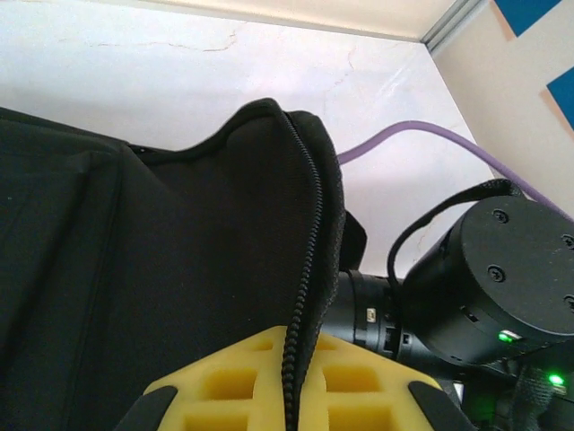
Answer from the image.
(1) Which of these is closer to the viewer: the surface at (343,327) or the surface at (559,240)?
Solution: the surface at (559,240)
(2) Which of these is closer to the viewer: the surface at (289,353) or the surface at (383,166)?
Solution: the surface at (289,353)
(3) Which of these is closer to the viewer: the surface at (243,416) or the surface at (357,210)?
Solution: the surface at (243,416)
(4) Depth of the surface at (81,365) from the viewer? Answer in centimetres. Roughly is fine.
Solution: 27cm
(5) Not the pixel distance, the real one: how far is the surface at (81,365) from the surface at (289,353)? Answer in centimetres. Roughly is fine.
Solution: 27cm
(6) How far is the surface at (343,327) to the surface at (243,416)? Answer in centimetres. Roughly is fine.
Solution: 13cm
